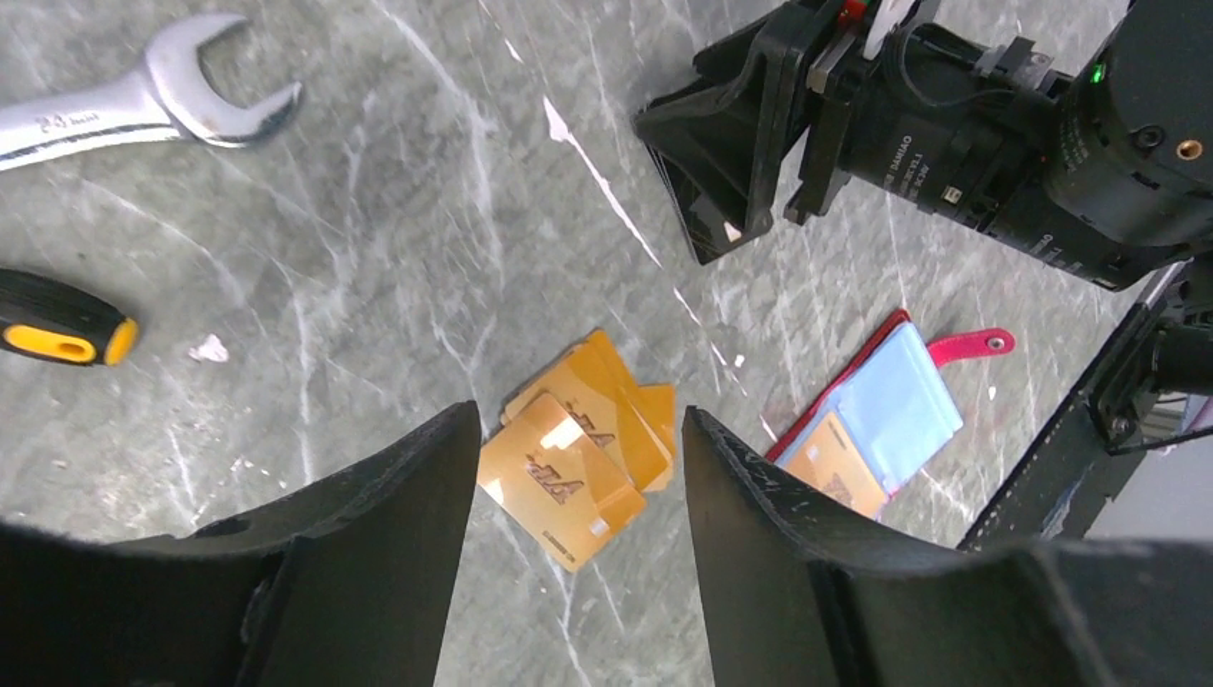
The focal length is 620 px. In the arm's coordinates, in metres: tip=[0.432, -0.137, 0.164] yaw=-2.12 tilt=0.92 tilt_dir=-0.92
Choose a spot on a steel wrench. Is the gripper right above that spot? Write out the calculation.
Steel wrench: pixel (143, 100)
Spot straight below the gripper: (453, 368)
Offset right in the image ≈ -0.113 m
Offset up in the image ≈ 0.100 m
Image right, in the arm's axes = (cos(yaw), sin(yaw)) = (cos(-2.12), sin(-2.12)) = (-0.522, -0.853)
Image up, in the arm's axes = (-sin(yaw), cos(yaw)) = (0.853, -0.522)
Move = offset right × image right + offset up × image up = -0.113 × (-0.522, -0.853) + 0.100 × (0.853, -0.522) = (0.144, 0.044) m
Goal = tip + move = (0.432, -0.137) + (0.144, 0.044) = (0.576, -0.093) m
Length of the move = √(0.144² + 0.044²) = 0.151 m
Lined up (within 0.02 m)? 0.151 ≥ 0.02, so no
